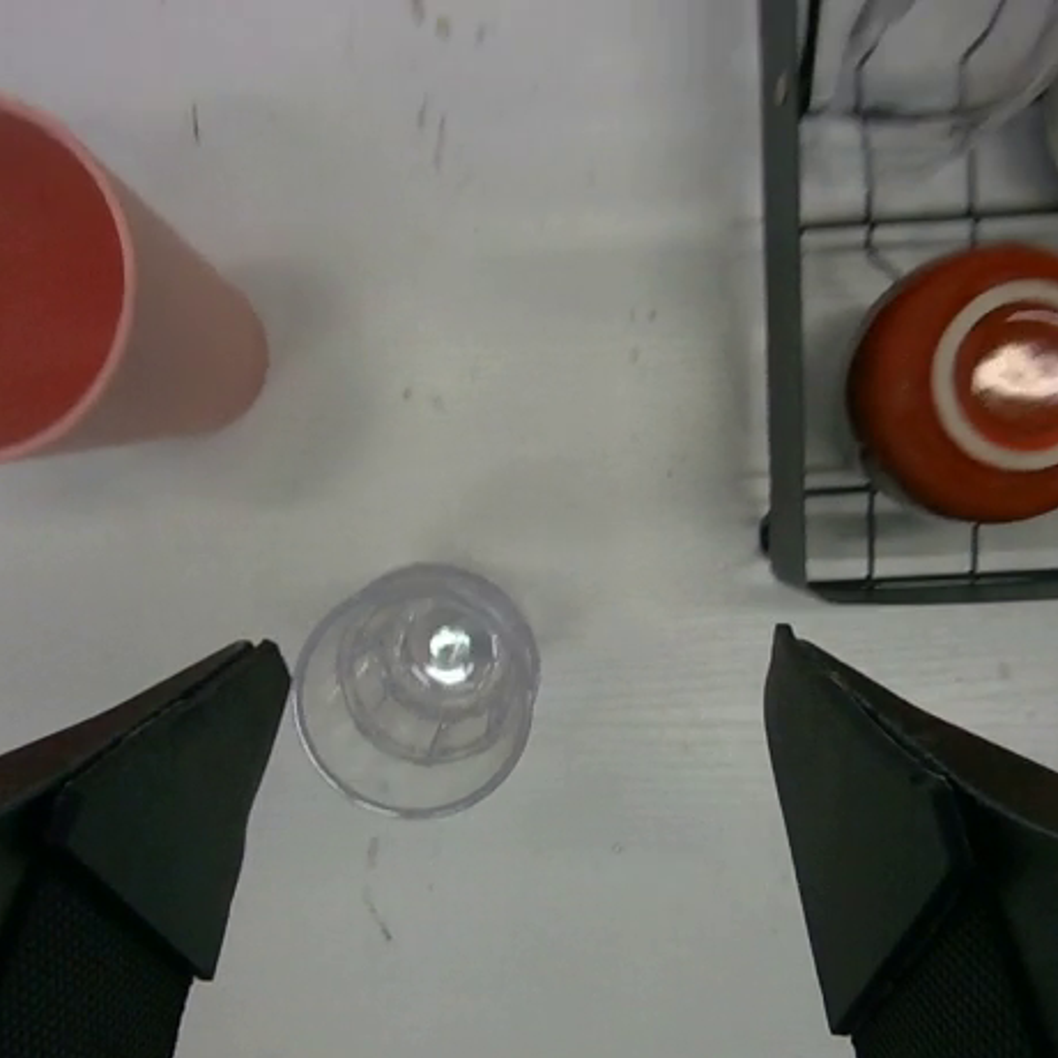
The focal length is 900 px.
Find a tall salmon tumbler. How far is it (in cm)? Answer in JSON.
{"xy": [8, 309], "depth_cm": 26.9}
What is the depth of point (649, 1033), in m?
0.350
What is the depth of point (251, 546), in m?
0.340
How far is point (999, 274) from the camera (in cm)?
24.5
